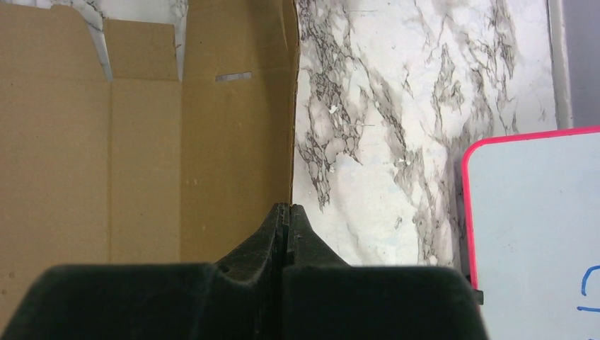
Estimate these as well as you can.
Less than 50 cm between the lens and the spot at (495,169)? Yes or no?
Yes.

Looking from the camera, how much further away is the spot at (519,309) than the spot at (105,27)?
Roughly 6.2 cm.

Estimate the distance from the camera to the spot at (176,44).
That's 22.6 cm.

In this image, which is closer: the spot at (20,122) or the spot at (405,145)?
The spot at (20,122) is closest.

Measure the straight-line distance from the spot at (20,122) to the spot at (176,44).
Around 11.6 cm, point to point.

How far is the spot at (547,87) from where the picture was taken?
I'd estimate 37.5 cm.

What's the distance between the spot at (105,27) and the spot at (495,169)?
My estimate is 35.0 cm.

